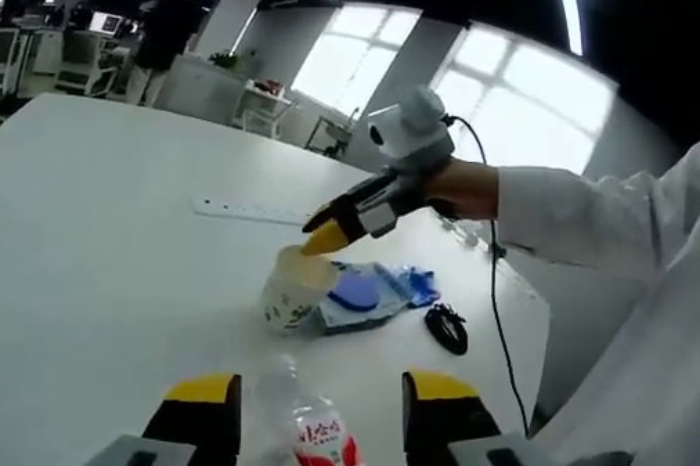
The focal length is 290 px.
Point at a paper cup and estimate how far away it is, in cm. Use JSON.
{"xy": [302, 281], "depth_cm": 27.2}
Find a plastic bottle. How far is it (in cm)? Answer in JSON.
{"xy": [320, 461], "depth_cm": 15.3}
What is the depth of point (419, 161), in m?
0.251
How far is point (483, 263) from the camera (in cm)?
119.2
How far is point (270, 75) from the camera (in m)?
4.751
